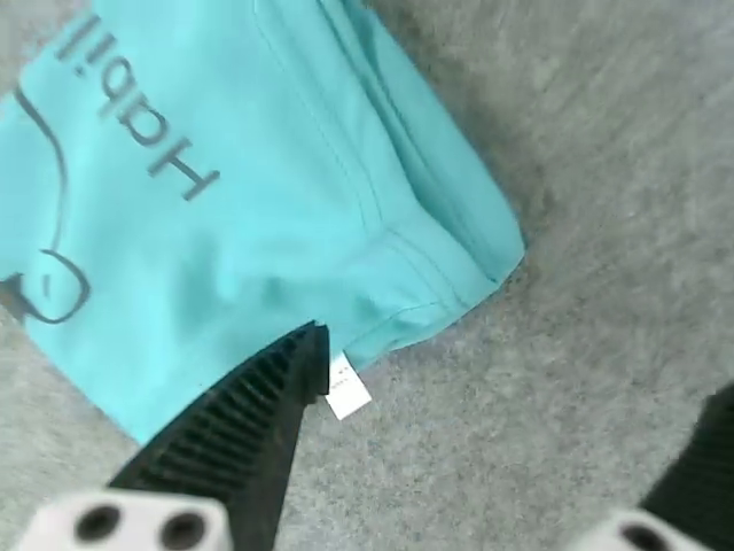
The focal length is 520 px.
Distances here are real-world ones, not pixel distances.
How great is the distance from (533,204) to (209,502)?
0.15 meters

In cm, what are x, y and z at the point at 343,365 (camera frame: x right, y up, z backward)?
(-0.7, -3.9, -20.8)

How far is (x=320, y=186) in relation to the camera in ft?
0.58

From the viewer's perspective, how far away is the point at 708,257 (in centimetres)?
18.9

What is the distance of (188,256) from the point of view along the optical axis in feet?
0.62

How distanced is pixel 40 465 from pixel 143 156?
0.15 meters

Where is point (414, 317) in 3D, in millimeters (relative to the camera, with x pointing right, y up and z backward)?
(19, -17, -184)

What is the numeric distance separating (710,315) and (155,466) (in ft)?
0.65

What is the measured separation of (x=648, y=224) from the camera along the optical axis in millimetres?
187

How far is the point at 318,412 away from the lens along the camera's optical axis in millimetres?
216

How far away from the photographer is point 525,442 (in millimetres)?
215

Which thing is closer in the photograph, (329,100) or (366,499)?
(329,100)

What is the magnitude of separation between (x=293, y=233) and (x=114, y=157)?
0.07 meters

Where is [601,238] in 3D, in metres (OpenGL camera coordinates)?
(0.087, 0.011, -0.189)

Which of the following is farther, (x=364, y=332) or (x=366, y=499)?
(x=366, y=499)

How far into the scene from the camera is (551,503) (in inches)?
8.73

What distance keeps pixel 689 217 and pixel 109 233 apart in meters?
0.21

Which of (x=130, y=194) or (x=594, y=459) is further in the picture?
(x=594, y=459)

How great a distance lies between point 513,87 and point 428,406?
125 mm

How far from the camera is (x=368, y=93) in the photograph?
0.17 m

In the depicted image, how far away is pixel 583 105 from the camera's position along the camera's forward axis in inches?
6.96
